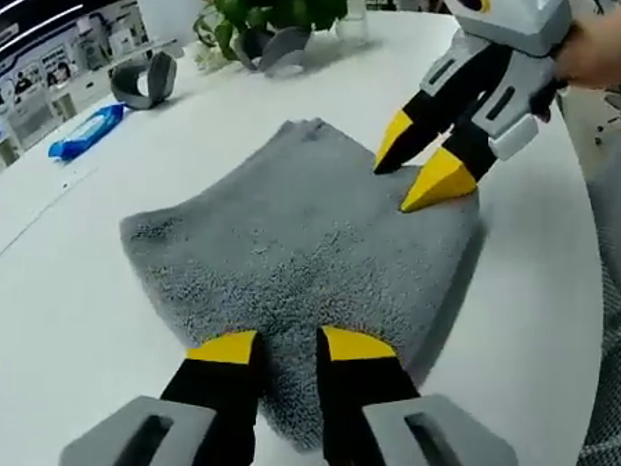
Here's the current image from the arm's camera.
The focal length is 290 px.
Input: Is the distance from the camera to point column 482, row 162 greater than the distance to point column 454, row 44?
Options: Yes | No
Output: No
Input: Point column 183, row 80 is less than 14 inches from camera, true?
Options: Yes | No
Output: No
Input: Tell me how far into the scene point column 212, row 357 sits, measured from the camera.
Options: 3.5 inches | 6.5 inches
Output: 3.5 inches
Input: What distance is there between point column 212, row 357 and point column 482, row 162?
Options: 9.2 inches | 6.2 inches
Output: 6.2 inches
Input: How far is point column 412, row 228 from point column 267, row 310?
Options: 3.5 inches | 6.5 inches
Output: 3.5 inches
Input: whats closer to the camera point column 412, row 228 or point column 354, row 291
Options: point column 354, row 291 | point column 412, row 228
Output: point column 354, row 291
Input: depth from camera for point column 267, row 310
Options: 5.1 inches | 3.3 inches
Output: 5.1 inches
